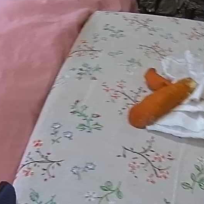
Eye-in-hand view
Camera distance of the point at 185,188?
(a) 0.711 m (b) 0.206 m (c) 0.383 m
b
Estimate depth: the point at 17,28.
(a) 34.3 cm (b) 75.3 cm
a
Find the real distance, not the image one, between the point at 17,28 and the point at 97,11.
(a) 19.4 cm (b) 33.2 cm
a
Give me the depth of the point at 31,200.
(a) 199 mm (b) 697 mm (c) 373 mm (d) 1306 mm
a
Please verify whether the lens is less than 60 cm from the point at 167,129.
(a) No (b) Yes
b
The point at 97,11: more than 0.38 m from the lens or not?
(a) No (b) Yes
b
